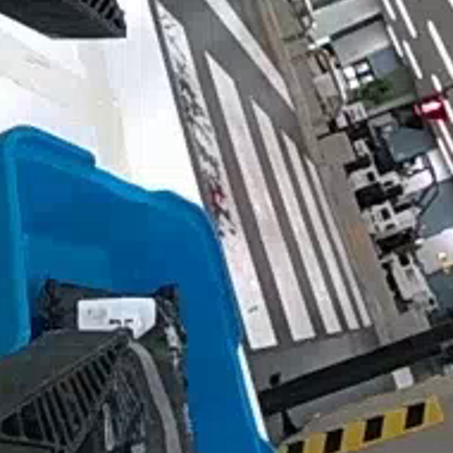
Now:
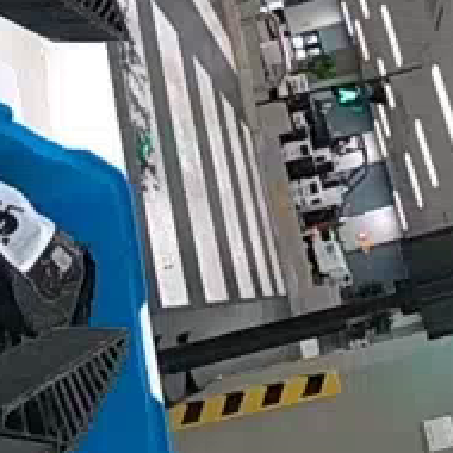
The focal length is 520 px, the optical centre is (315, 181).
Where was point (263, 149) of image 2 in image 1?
[330, 181]
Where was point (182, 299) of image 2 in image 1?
[270, 339]
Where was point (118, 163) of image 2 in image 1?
[196, 201]
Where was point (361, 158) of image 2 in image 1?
[429, 177]
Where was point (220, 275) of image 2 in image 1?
[304, 312]
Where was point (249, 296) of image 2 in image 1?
[335, 331]
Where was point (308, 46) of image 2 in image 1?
[360, 74]
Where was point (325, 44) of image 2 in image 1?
[376, 69]
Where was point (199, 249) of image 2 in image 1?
[280, 287]
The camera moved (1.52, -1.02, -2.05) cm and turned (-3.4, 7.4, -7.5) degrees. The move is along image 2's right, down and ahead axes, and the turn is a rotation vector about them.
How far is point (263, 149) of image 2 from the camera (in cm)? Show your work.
Same point in image 1: (330, 181)
Lens distortion: small
Corrected for the turn = (330, 181) rotated by (3.4, -7.4, 7.5) degrees = (265, 148)
Disparity in x = 265 - 263 = 2 px, too small to triangulate
Depth by eye ≈ 736.4 cm
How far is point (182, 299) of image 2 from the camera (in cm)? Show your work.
Same point in image 1: (270, 339)
Lens distortion: small
Corrected for the turn = (270, 339) rotated by (3.4, -7.4, 7.5) degrees = (184, 297)
Disparity in x = 184 - 182 = 2 px, too small to triangulate
Depth by eye ≈ 288.8 cm
